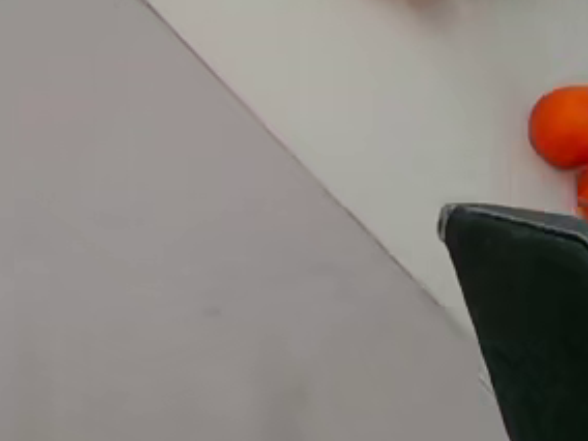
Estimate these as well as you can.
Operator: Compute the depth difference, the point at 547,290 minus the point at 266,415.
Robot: -20.5 centimetres
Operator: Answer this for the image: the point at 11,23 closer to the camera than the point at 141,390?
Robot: no
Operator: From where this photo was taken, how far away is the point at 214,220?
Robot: 32.2 centimetres
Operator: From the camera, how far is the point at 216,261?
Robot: 31.3 centimetres
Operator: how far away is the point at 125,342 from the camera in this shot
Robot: 28.0 centimetres
